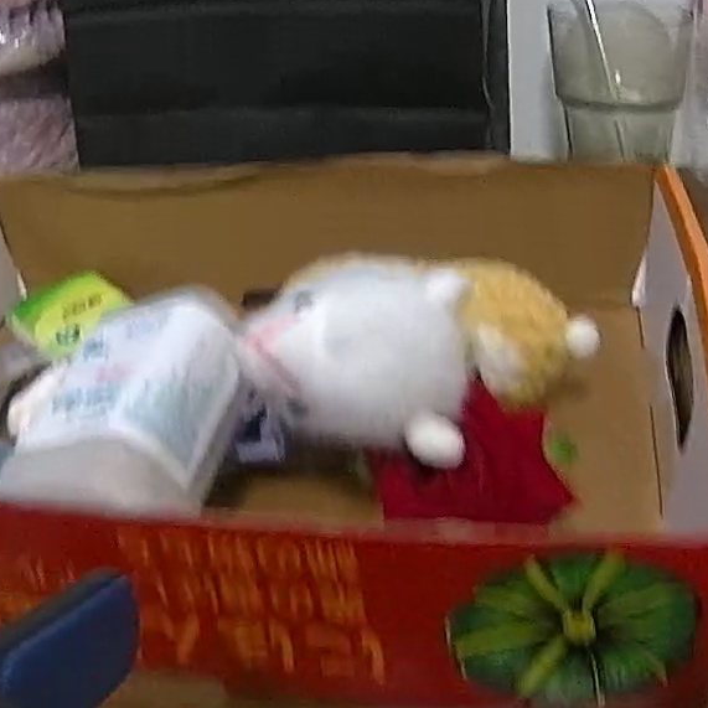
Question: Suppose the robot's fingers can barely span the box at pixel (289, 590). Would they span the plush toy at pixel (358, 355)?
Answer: yes

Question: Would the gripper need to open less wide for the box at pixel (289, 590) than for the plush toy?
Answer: no

